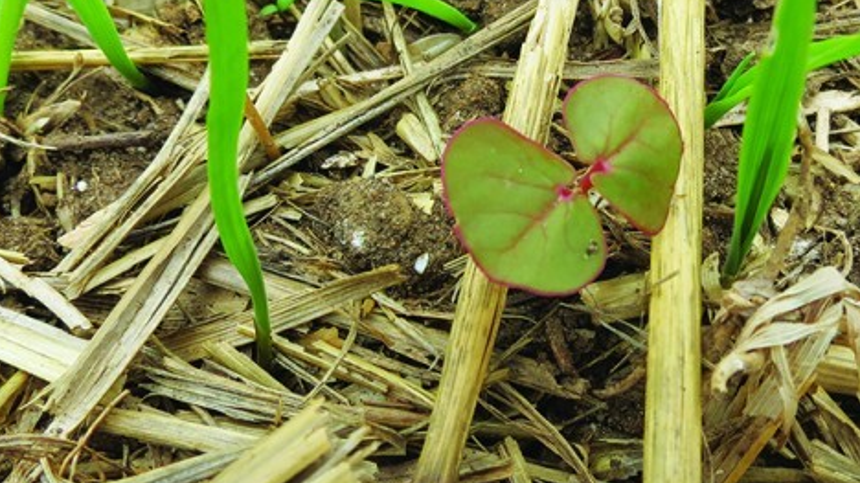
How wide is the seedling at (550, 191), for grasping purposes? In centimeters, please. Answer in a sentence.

The span of the seedling at (550, 191) from edge to edge is 2.6 cm.

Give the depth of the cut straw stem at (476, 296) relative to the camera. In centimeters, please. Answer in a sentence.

The photo places the cut straw stem at (476, 296) at a depth of 13.3 cm.

